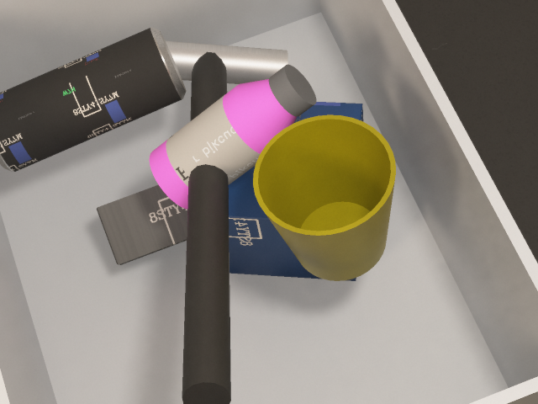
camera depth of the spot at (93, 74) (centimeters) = 79.4
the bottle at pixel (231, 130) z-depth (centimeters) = 73.3
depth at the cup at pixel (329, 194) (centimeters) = 75.8
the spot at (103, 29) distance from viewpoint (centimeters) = 87.6
